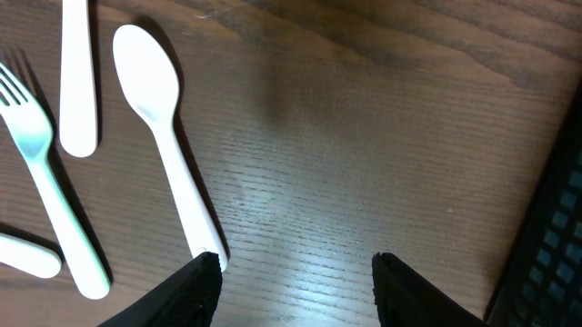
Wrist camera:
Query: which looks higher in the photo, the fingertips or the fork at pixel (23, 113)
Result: the fork at pixel (23, 113)
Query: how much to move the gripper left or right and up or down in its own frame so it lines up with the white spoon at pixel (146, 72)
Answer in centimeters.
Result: 8.3 left, then 4.6 up
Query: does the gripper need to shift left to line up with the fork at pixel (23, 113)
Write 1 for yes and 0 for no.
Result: 1
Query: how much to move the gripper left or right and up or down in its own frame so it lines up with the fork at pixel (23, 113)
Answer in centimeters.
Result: 16.3 left, then 2.2 up
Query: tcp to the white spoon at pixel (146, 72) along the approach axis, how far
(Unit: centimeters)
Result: 10.2
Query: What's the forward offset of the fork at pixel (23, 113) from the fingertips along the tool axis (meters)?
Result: 0.101
